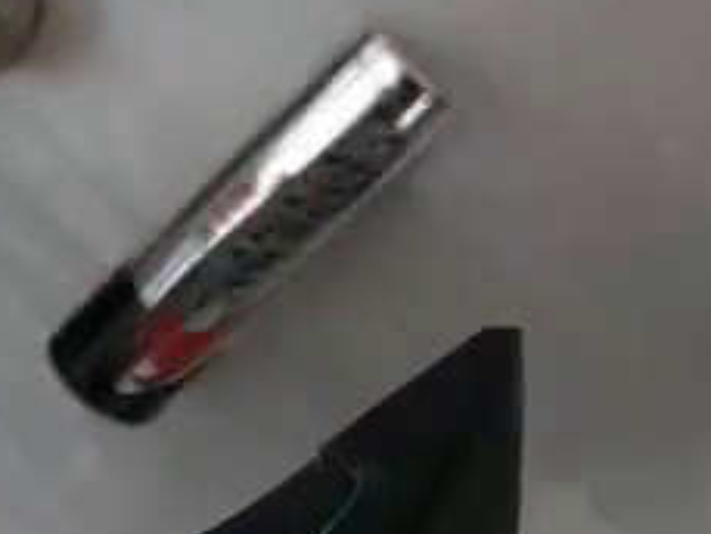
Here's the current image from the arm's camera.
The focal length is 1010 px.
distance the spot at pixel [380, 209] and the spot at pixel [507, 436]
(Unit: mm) About 31 mm
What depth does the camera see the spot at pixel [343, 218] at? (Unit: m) About 0.113 m
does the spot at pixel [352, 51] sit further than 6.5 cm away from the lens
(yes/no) Yes
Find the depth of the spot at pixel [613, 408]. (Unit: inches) About 4.4 in
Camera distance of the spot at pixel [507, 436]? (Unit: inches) About 3.7 in
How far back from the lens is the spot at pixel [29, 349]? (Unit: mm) About 127 mm
